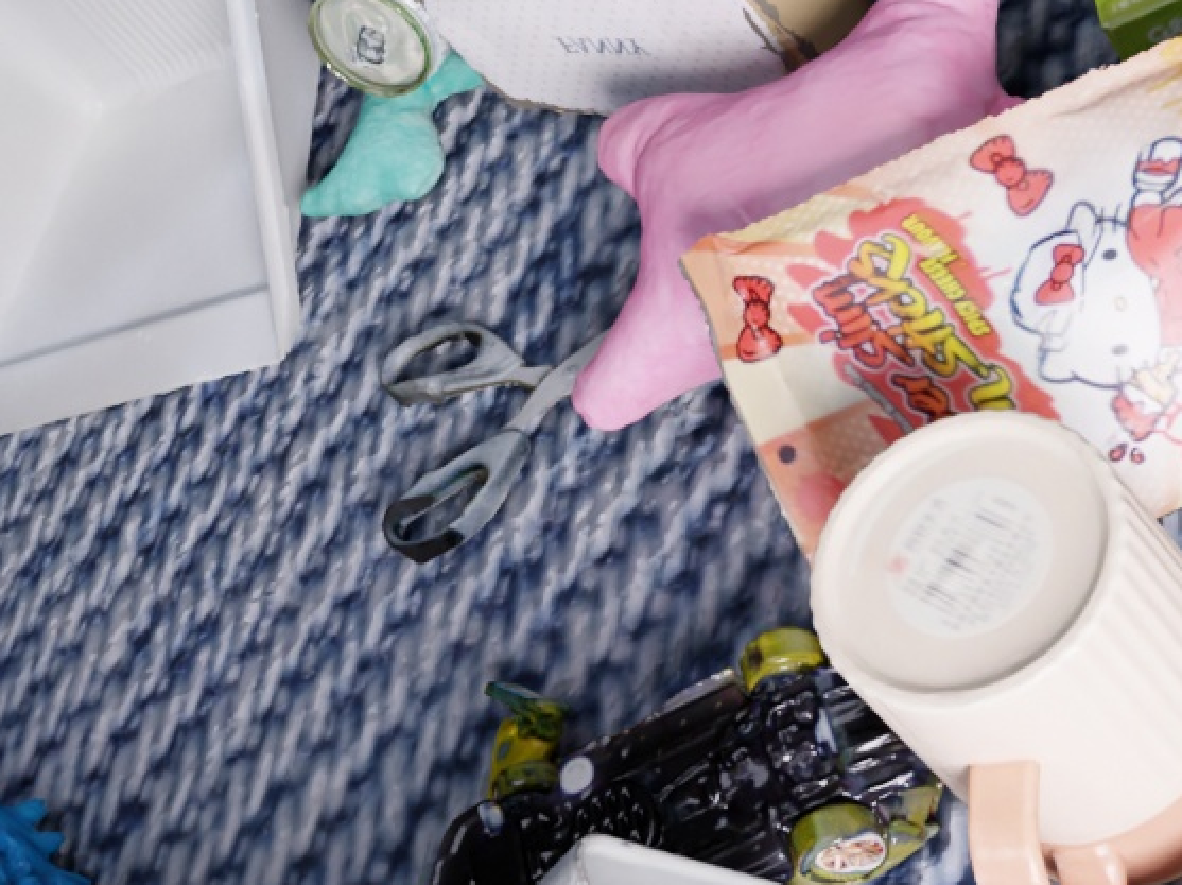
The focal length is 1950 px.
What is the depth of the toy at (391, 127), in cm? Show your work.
Edges: (453, 53), (349, 216)
True span ≈ 8.1 cm
Apparent span = √((453 - 349)² + (216 - 53)²) = 193 px
Depth = focal length · true span / apparent span = 1950 · 8.1 / 193 = 81.8 cm
